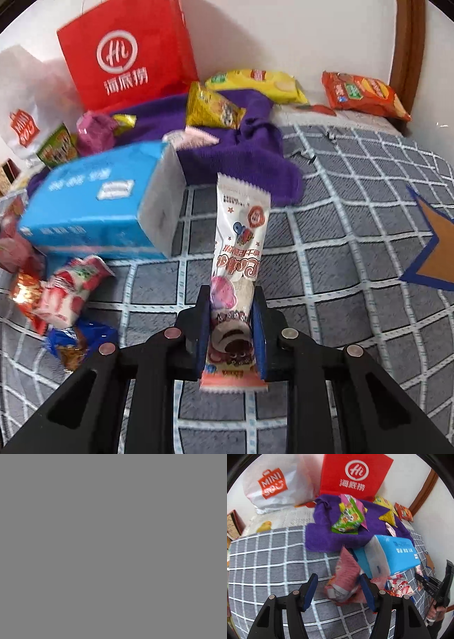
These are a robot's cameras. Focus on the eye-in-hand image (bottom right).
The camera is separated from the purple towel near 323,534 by 15.8 cm.
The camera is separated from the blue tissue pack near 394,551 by 14.8 cm.
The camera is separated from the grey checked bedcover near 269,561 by 14.0 cm.
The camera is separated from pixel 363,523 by 22.3 cm.
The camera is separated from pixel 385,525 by 28.9 cm.
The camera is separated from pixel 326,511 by 22.4 cm.
